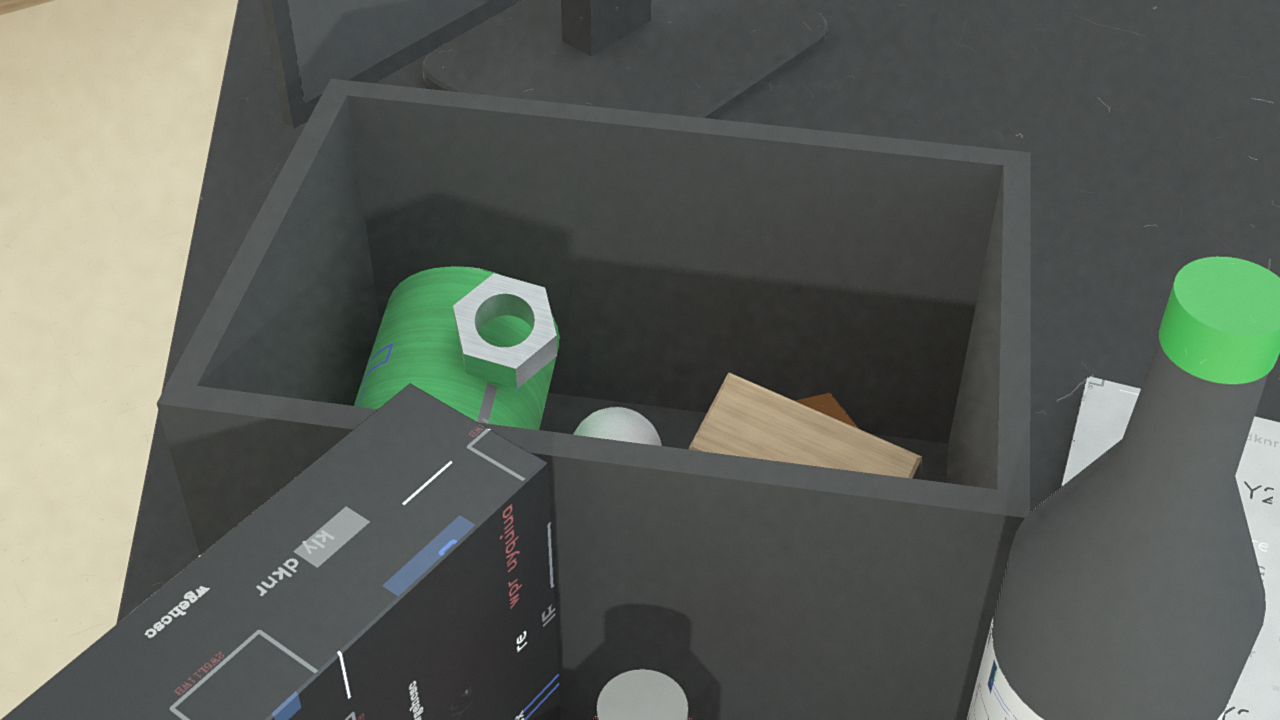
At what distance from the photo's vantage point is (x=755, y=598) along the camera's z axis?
588mm

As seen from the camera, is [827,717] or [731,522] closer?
[731,522]

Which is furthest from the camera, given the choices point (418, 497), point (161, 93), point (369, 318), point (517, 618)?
point (161, 93)

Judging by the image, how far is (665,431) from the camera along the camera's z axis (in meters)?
0.791

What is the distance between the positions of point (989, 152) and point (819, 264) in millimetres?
91

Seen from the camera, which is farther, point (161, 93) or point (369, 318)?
point (161, 93)

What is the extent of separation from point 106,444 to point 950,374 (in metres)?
1.194

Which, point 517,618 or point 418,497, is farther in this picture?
point 517,618

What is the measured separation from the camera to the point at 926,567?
56.0 centimetres

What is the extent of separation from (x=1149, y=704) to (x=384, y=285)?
1.396ft

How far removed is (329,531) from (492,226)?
0.273 metres

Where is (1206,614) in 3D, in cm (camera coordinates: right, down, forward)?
(16.0, 7.2, 46.4)

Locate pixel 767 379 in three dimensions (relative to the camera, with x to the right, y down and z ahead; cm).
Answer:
(6.0, 0.9, 77.7)

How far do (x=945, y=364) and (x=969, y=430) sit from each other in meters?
0.078

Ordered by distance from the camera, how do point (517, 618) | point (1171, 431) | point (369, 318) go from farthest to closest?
point (369, 318) → point (517, 618) → point (1171, 431)

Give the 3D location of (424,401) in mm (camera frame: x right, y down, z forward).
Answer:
(-70, 13, 531)

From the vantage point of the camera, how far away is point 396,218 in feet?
2.449

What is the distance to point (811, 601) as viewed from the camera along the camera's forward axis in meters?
0.584

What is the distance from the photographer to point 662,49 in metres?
1.014

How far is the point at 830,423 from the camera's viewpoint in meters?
0.623

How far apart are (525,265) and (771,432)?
7.05 inches

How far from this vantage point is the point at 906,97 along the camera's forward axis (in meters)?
0.996

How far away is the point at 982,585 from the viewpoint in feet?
1.842
